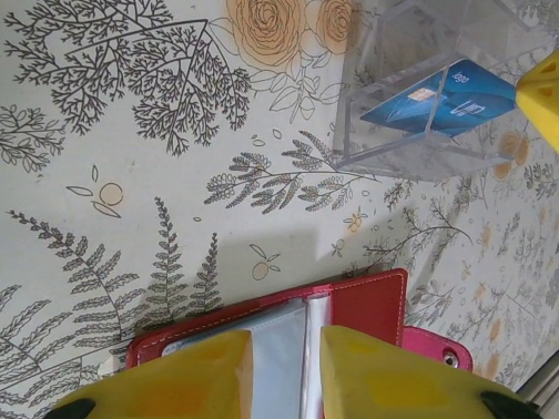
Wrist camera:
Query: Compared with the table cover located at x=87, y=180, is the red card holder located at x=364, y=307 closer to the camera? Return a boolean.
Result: False
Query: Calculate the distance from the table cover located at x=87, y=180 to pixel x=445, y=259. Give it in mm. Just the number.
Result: 251
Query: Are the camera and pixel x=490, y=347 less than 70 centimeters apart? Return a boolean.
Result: True
